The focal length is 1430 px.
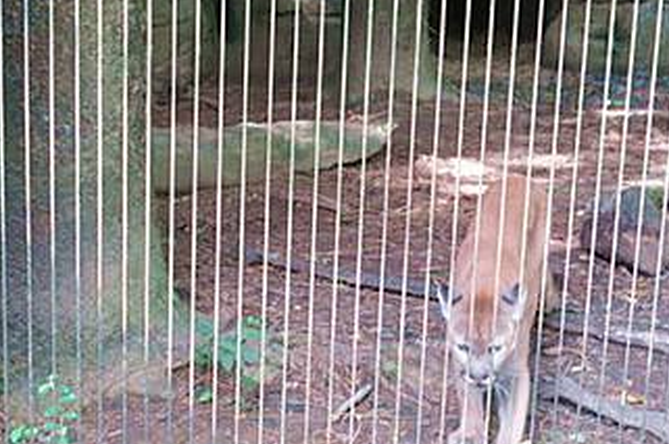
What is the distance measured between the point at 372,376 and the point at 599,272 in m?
1.61

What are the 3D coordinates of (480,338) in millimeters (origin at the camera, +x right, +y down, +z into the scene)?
(442, 355, 4391)

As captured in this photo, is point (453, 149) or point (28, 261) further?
point (453, 149)

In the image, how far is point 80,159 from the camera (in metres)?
4.49

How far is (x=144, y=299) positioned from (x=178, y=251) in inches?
52.3

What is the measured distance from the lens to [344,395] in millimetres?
4812

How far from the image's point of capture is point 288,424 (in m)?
4.61

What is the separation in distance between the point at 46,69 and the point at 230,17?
256 inches

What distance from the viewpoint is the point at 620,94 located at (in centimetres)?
1018

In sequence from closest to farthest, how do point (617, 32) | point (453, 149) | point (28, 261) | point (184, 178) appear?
point (28, 261) < point (184, 178) < point (453, 149) < point (617, 32)

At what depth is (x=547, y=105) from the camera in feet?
32.0

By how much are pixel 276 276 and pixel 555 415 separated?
1.53 m

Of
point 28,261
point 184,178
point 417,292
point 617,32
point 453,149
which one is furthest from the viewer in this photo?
point 617,32

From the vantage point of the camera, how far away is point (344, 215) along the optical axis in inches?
274

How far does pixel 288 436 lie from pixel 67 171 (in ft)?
3.59

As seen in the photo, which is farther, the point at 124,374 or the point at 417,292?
the point at 417,292

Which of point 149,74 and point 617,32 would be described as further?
point 617,32

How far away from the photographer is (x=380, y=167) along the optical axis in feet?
26.2

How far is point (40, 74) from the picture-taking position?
444cm

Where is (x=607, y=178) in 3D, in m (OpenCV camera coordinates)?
(1.46, -0.23, 7.82)

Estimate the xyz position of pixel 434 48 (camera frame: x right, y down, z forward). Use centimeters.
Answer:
(78, -136, 1142)

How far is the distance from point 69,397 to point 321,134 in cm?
449

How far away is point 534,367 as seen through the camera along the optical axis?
4972 millimetres
